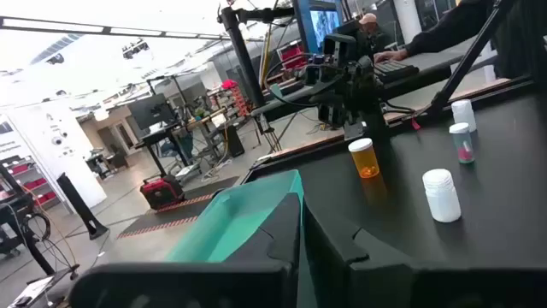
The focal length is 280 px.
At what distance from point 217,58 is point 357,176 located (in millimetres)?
4532

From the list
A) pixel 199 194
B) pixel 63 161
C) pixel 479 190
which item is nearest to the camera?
pixel 479 190

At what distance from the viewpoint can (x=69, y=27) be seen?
3364 millimetres

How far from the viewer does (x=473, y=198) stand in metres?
0.306

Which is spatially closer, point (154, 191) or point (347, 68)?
point (347, 68)

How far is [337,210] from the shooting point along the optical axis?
38.9 cm

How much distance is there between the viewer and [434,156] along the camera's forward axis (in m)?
0.407

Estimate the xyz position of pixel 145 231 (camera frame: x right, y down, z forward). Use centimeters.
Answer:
(-118.6, 68.1, 250.6)

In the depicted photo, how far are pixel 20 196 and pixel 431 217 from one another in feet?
10.655

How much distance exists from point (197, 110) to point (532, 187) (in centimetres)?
418.2

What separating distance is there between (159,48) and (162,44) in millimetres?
87

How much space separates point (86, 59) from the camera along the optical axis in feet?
12.971

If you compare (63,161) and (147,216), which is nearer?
(147,216)

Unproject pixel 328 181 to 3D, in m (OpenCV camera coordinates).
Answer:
(0.089, 0.042, 0.466)

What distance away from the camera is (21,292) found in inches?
87.84

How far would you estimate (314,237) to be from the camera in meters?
0.082

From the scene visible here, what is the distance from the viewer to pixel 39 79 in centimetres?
378.9

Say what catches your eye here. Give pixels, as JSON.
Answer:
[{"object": "monitor", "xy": [325, 20]}]
